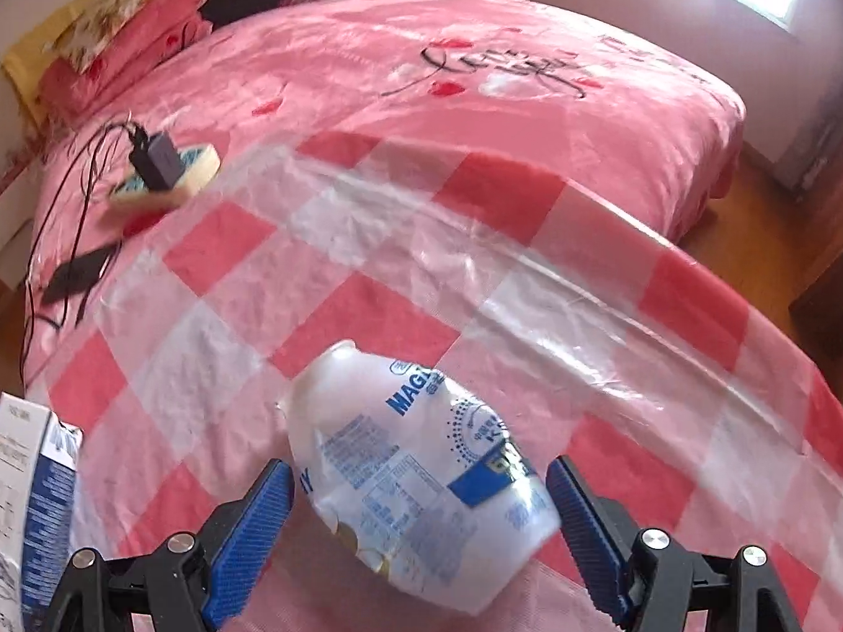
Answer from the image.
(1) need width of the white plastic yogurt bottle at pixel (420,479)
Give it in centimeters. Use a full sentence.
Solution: A grasp on the white plastic yogurt bottle at pixel (420,479) requires a jaw opening of about 5.6 centimeters.
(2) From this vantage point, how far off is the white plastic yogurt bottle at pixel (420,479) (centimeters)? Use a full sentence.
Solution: Relative to the camera, the white plastic yogurt bottle at pixel (420,479) sits at a depth of 10.2 centimeters.
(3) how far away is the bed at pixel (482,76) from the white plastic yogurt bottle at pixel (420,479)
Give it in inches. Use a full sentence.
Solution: The white plastic yogurt bottle at pixel (420,479) and the bed at pixel (482,76) sit about 22.5 inches from each other.
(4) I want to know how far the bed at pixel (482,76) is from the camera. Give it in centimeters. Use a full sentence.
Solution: In this image, the depth of the bed at pixel (482,76) is roughly 44.1 centimeters.
